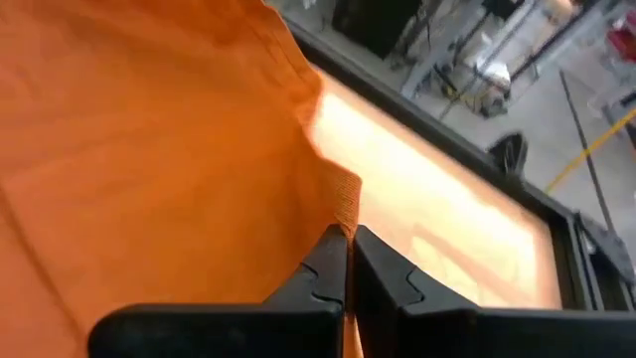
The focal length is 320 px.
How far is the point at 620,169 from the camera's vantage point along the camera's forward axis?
2819 mm

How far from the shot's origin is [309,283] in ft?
0.21

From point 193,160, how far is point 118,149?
4.2cm

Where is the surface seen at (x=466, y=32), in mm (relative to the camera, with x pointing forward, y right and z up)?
(2181, 996, 1005)

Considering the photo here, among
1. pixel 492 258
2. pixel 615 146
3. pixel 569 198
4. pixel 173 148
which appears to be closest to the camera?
pixel 173 148

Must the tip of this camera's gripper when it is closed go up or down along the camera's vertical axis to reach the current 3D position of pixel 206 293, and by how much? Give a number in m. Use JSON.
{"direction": "down", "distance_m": 0.041}

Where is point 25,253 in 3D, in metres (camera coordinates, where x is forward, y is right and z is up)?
(0.147, -0.136, -0.034)

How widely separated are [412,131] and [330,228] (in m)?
0.27

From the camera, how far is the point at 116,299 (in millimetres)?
152

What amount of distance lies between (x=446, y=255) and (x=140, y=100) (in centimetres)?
25.8

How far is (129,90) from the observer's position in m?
0.22

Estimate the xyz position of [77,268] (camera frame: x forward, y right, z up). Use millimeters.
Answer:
(152, -116, -42)

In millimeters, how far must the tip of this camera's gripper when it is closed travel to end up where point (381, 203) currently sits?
160

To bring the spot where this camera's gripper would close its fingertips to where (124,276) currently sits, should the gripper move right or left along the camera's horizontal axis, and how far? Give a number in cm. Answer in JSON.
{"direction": "left", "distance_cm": 10.8}

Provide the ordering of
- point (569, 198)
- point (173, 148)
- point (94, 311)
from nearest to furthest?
point (94, 311) < point (173, 148) < point (569, 198)

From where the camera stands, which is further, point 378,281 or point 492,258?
point 492,258

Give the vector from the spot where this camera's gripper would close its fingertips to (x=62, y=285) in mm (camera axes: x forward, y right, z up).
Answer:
(37, -129, -30)

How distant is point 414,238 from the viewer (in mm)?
259

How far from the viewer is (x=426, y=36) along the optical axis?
213.3 cm

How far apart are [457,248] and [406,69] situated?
2152 mm

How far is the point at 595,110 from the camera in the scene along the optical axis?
3.19 metres

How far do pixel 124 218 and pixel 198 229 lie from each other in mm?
38

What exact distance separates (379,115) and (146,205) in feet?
0.77

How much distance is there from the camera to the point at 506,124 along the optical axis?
2.35 meters

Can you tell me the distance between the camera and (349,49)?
2.10 metres

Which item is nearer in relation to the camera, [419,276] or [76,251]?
[419,276]

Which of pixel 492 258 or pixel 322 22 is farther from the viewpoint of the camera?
pixel 322 22
